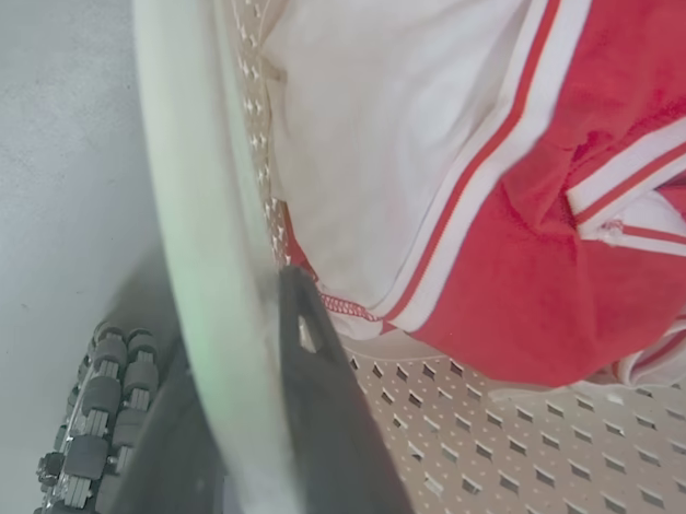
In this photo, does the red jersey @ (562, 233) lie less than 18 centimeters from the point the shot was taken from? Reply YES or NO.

NO

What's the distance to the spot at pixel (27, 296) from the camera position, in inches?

13.6 inches

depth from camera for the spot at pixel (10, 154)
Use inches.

12.5 inches

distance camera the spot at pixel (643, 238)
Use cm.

24.1 centimeters

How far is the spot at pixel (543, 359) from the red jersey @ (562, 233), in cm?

5.6 centimeters

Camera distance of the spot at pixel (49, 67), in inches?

12.1 inches

